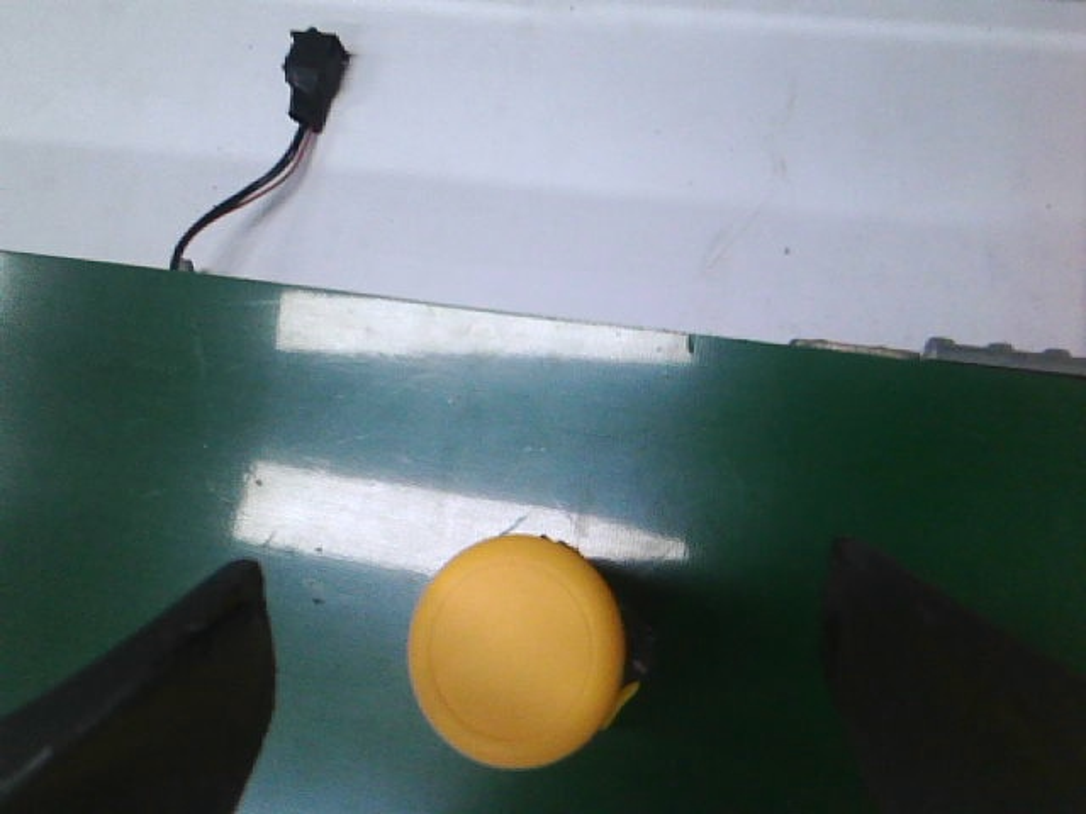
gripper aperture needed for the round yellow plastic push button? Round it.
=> approximately 4cm
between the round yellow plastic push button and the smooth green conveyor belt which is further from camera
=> the smooth green conveyor belt
